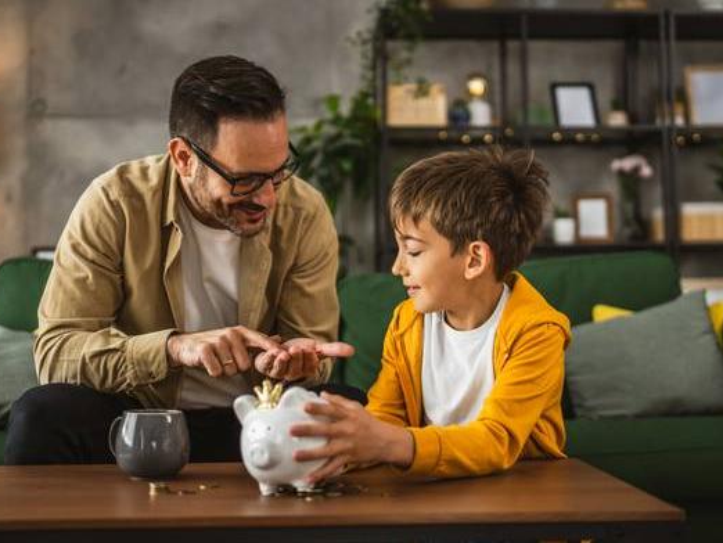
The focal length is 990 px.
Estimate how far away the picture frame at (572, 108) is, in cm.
474.6
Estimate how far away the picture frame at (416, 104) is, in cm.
444.1
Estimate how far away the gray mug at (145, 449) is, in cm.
128.0
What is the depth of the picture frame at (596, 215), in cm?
466.8
